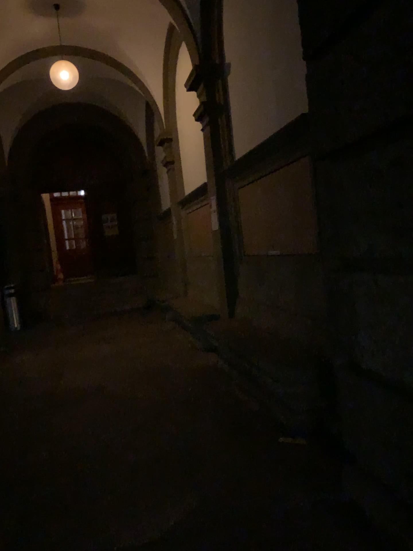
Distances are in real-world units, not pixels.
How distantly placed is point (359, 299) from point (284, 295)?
2096 mm

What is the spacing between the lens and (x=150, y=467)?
300 cm

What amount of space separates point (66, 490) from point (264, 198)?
298cm

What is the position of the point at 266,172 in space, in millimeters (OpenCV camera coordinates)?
(578, -919, 4348)

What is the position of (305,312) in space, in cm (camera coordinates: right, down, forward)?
(81, 35, 373)

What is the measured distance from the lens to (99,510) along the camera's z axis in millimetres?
2561

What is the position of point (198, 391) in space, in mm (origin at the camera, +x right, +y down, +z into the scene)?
(-74, 1183, 4453)

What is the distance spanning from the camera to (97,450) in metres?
3.36

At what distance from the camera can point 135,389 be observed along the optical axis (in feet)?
15.4

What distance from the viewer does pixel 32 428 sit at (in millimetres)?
3914

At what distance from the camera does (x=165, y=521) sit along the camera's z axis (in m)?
2.40

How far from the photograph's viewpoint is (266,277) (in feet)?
14.9

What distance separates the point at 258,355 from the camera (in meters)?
4.17

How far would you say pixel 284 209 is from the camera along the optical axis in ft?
13.4
